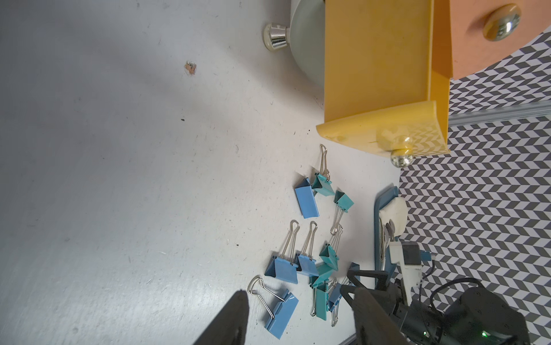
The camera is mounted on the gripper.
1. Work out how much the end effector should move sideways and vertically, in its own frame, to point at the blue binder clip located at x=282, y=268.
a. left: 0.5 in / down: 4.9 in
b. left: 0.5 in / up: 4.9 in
a. left: 0.5 in / down: 4.9 in
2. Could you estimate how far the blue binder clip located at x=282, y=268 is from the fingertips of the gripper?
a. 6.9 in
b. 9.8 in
a. 6.9 in
